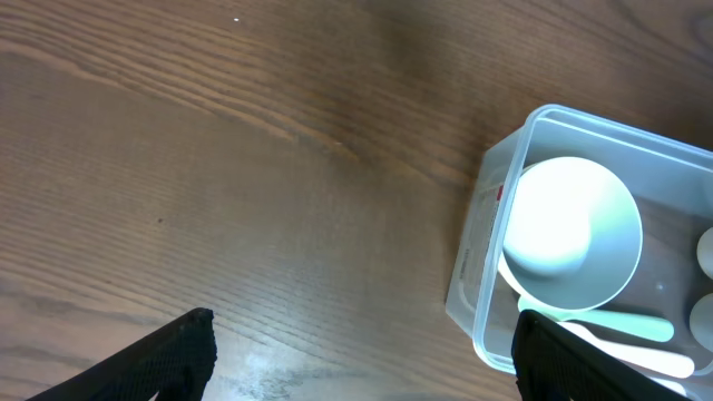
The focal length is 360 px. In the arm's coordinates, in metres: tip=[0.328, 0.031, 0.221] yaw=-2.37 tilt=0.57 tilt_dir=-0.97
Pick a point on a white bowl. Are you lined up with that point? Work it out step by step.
White bowl: pixel (575, 273)
Where the gripper would land: (330, 264)
Gap right in the image ≈ 0.210 m
Gap up in the image ≈ -0.005 m
Image right, in the arm's axes = (cos(yaw), sin(yaw)) = (cos(-2.37), sin(-2.37)) = (-0.717, -0.697)
Image up, in the arm's axes = (-sin(yaw), cos(yaw)) = (0.697, -0.717)
Move = gap right × image right + gap up × image up = 0.210 × (-0.717, -0.697) + (-0.005) × (0.697, -0.717) = (-0.154, -0.143) m
Goal = tip + move = (0.328, 0.031) + (-0.154, -0.143) = (0.174, -0.112) m
Distance to move = √((-0.154)² + (-0.143)²) = 0.210 m
Lined up (within 0.02 m)? 0.210 ≥ 0.02, so no
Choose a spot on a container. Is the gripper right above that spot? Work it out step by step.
Container: pixel (662, 167)
Where the gripper would land: (330, 264)
Gap right in the image ≈ 0.260 m
Gap up in the image ≈ 0.082 m
Image right, in the arm's axes = (cos(yaw), sin(yaw)) = (cos(-2.37), sin(-2.37)) = (-0.717, -0.697)
Image up, in the arm's axes = (-sin(yaw), cos(yaw)) = (0.697, -0.717)
Move = gap right × image right + gap up × image up = 0.260 × (-0.717, -0.697) + 0.082 × (0.697, -0.717) = (-0.129, -0.240) m
Goal = tip + move = (0.328, 0.031) + (-0.129, -0.240) = (0.199, -0.209) m
Distance to move = √((-0.129)² + (-0.240)²) = 0.272 m
Lined up (within 0.02 m)? 0.272 ≥ 0.02, so no
